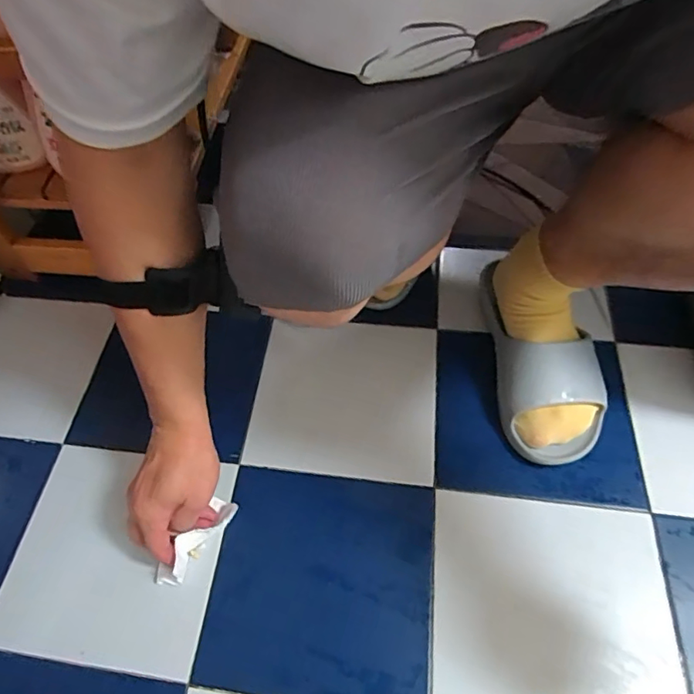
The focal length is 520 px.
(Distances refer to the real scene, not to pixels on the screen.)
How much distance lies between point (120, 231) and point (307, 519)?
31.3 cm

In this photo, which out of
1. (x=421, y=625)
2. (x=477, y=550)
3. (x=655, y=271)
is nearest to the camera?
(x=655, y=271)

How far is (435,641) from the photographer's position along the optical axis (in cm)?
43.8

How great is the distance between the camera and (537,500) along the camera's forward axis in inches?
20.36

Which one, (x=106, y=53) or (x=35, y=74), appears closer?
(x=106, y=53)

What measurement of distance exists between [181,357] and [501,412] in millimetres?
334

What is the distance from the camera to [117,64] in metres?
0.26

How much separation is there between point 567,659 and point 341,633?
0.618ft

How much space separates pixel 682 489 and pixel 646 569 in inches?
3.78

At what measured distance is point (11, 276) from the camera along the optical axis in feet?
2.25

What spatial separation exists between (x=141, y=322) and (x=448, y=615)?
36.1cm

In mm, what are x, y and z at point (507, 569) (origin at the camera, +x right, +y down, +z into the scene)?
(146, 207, 480)

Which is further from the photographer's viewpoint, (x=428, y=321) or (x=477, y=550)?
(x=428, y=321)

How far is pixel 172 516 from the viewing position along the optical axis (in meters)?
0.42

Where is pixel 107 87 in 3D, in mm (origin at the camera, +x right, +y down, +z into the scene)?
(-126, -134, 267)

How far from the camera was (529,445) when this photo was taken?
20.87 inches

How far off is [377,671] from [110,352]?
45.4cm

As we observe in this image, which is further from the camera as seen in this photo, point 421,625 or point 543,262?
point 543,262

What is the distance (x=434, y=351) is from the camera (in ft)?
2.01

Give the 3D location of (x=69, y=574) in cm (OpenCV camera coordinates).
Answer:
(-26.2, 21.5, 45.3)

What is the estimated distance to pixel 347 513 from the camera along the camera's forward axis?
1.631 ft

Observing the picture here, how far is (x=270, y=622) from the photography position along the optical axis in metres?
0.44

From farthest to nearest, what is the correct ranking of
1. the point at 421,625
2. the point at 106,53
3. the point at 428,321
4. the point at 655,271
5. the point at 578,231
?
the point at 428,321
the point at 421,625
the point at 578,231
the point at 655,271
the point at 106,53
